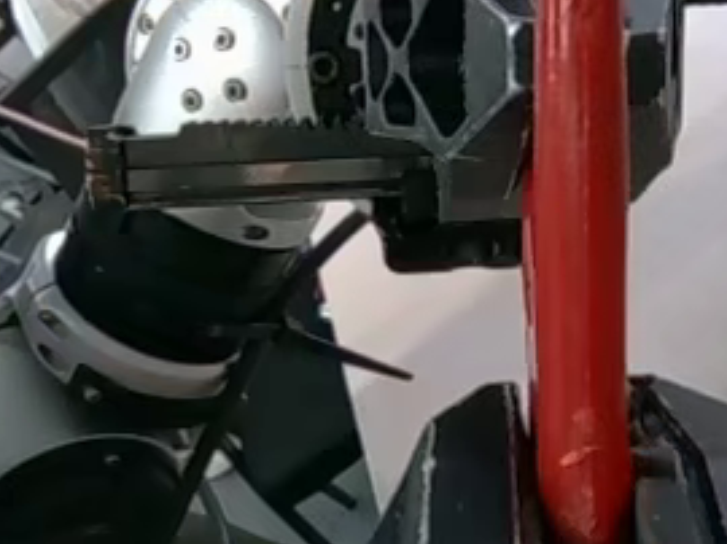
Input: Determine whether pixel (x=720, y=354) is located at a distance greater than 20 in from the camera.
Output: No.
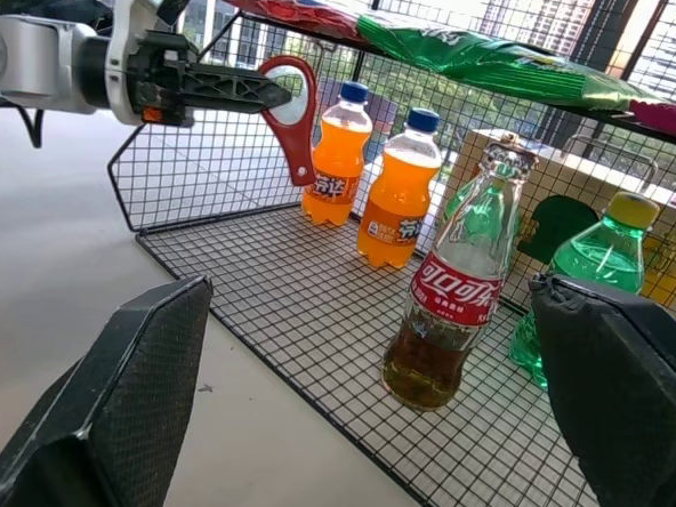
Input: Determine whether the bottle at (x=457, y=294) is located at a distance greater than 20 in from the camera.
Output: No.
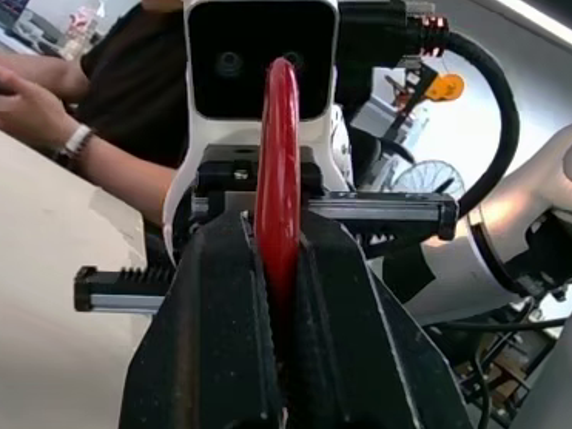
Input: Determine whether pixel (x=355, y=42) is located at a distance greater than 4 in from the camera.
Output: Yes.
